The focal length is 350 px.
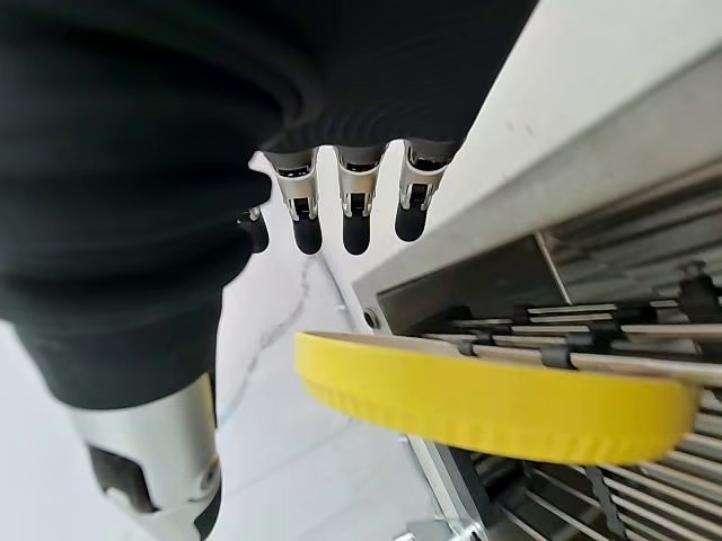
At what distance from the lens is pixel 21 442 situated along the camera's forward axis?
416 millimetres

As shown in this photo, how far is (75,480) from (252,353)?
250 millimetres

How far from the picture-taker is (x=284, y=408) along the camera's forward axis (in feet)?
1.55

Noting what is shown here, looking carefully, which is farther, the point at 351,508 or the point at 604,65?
the point at 351,508

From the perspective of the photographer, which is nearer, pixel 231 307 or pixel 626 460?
pixel 626 460

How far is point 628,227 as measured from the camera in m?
0.14

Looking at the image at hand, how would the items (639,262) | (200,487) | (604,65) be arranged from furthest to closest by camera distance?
1. (639,262)
2. (604,65)
3. (200,487)

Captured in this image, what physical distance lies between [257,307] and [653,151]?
427 millimetres

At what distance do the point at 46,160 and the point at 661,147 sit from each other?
0.14 m

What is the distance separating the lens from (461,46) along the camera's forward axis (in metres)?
0.06

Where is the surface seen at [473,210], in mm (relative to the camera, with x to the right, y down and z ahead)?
(74, -46, 201)

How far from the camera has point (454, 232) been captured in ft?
0.75

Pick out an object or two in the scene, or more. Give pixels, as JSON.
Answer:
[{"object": "yellow plate", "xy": [496, 395]}]

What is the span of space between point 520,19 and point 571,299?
159 millimetres

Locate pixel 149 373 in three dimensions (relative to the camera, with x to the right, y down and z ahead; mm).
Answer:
(-34, 15, 63)

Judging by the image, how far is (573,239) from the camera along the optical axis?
0.548 feet

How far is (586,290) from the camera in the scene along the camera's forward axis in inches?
6.91

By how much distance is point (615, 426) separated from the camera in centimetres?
9.9
